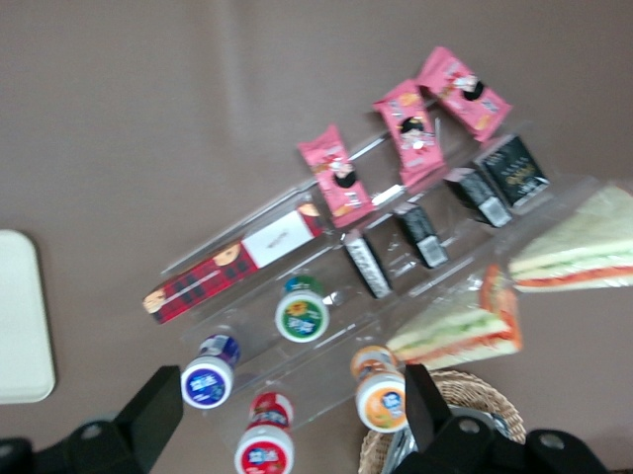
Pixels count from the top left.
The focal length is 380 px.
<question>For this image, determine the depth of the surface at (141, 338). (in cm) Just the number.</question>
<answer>58.3</answer>
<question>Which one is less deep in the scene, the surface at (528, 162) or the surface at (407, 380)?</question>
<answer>surface at (407, 380)</answer>
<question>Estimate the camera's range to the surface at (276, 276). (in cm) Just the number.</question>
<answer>53.8</answer>
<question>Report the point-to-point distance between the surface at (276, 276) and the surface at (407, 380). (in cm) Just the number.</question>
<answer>41.7</answer>
